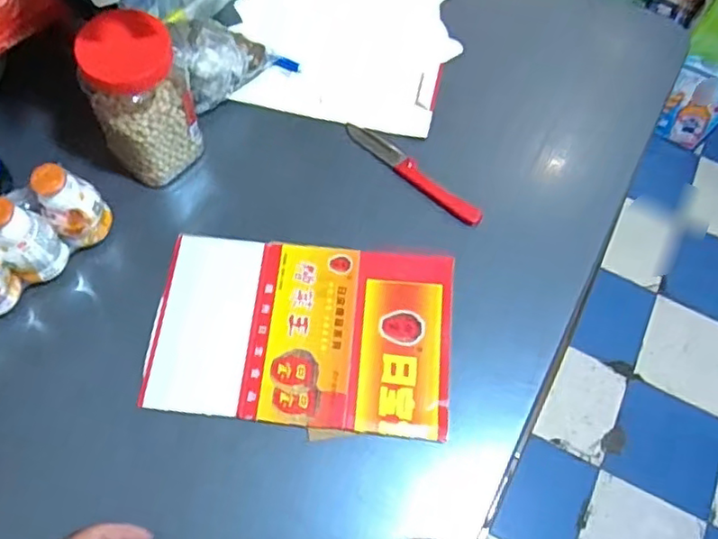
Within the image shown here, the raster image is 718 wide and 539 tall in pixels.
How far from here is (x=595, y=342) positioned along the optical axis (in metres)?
1.642

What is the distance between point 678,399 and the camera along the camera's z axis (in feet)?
4.769

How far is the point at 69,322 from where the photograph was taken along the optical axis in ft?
2.032

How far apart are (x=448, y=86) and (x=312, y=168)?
5.166 feet

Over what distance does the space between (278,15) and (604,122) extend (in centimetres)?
136.5

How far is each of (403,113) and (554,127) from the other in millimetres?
1397

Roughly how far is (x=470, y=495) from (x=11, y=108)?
0.703 m

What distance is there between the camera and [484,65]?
2.208 m

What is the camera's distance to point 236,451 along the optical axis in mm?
572

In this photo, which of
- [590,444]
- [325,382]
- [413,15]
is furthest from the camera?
[590,444]

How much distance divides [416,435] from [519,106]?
5.752 ft

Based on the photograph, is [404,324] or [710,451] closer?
[404,324]

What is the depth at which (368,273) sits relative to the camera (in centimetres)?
66.4

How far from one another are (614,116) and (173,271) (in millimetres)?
1640

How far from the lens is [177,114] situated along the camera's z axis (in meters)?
0.655

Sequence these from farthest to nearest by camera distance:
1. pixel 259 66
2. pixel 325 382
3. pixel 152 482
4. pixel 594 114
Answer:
1. pixel 594 114
2. pixel 259 66
3. pixel 325 382
4. pixel 152 482

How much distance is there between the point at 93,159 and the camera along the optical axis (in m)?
0.699

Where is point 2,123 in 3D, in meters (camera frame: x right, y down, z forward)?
(-0.437, -0.178, 0.711)

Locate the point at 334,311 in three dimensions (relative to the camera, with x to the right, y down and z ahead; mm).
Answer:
(-28, 46, 643)

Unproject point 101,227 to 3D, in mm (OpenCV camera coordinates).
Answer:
(-284, -46, 639)

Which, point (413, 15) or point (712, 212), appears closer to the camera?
point (413, 15)

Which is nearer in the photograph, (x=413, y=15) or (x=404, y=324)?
(x=404, y=324)

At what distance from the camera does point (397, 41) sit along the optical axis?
852mm
